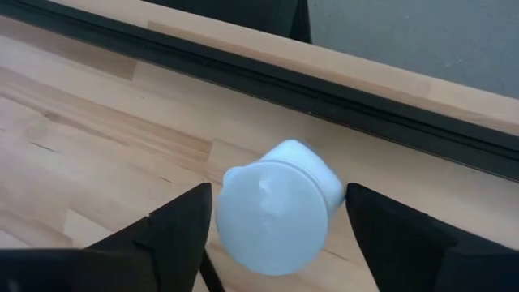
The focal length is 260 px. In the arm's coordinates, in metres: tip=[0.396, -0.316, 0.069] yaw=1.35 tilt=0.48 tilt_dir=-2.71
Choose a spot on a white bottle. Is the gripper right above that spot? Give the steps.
White bottle: pixel (281, 195)
Going straight down, the gripper lands at: (283, 191)
Gap right in the picture ≈ 0.003 m
Gap up in the picture ≈ 0.001 m
Picture right, in the arm's axes = (cos(yaw), sin(yaw)) = (cos(1.35), sin(1.35)) = (0.219, 0.976)
Picture up, in the arm's axes = (-sin(yaw), cos(yaw)) = (-0.976, 0.219)
Move = gap right × picture right + gap up × picture up = 0.003 × (0.219, 0.976) + 0.001 × (-0.976, 0.219) = (0.000, 0.003) m
New position = tip + move = (0.396, -0.316) + (0.000, 0.003) = (0.396, -0.313) m
Distance to move = √(0.000² + 0.003²) = 0.003 m
Lined up (within 0.02 m)? 0.003 < 0.02, so yes
